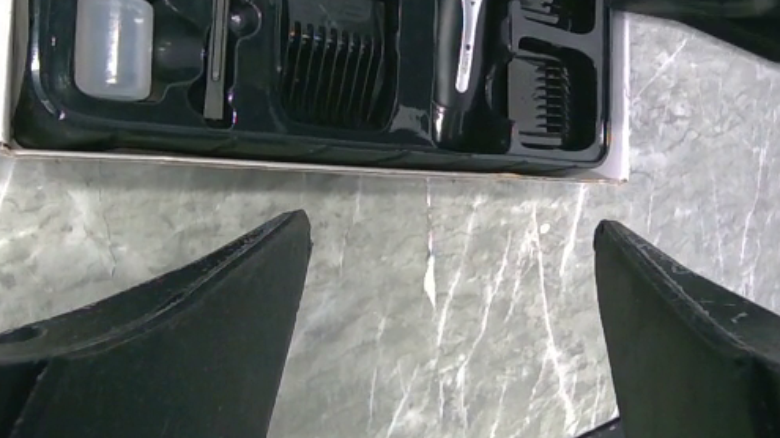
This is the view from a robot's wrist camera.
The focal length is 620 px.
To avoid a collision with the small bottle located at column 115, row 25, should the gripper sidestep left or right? right
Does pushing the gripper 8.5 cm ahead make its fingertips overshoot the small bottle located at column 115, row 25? yep
